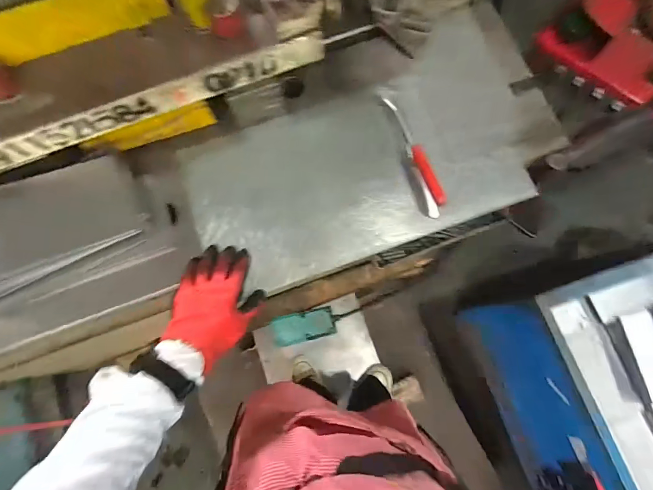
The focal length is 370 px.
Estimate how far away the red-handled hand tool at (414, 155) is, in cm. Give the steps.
Opposite edges: (389, 92), (438, 217)
True size across the view ≈ 19.7 cm
Size in the image = sqrt((438 - 389)^2 + (217 - 92)^2) = 134 px
Distance = focal length * true size / size in the image = 370 * 19.7 / 134 = 54.4 cm
